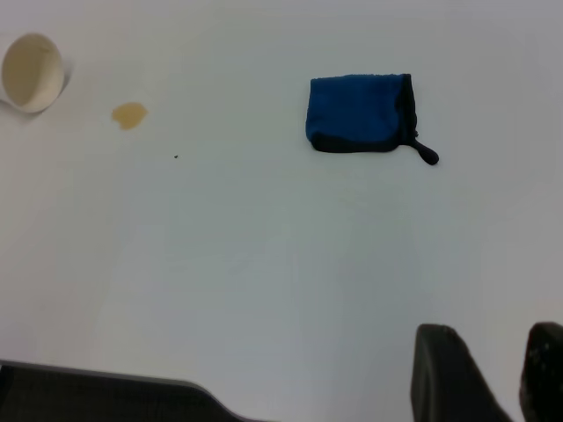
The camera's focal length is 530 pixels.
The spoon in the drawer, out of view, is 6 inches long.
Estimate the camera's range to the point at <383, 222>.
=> 55.0 cm
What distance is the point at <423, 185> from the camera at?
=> 57.5 cm
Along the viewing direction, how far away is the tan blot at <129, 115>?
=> 63.7 cm
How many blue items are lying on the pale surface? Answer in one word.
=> One
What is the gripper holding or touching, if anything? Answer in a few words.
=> Nothing
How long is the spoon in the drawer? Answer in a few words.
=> 6 inches
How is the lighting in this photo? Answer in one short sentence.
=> The lighting is soft and fairly even across the pale surface.
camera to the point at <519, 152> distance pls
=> 59.7 cm
